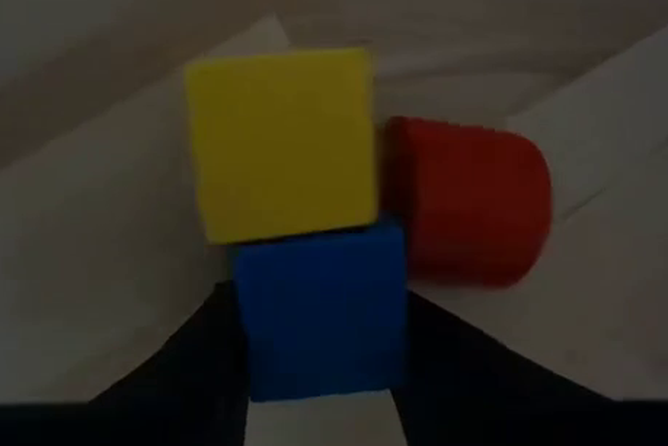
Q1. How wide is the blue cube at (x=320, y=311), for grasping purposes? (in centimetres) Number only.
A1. 2.9

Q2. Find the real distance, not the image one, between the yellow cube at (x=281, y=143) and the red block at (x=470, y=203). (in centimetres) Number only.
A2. 3.9

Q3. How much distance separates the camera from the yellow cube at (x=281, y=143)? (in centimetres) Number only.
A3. 7.5

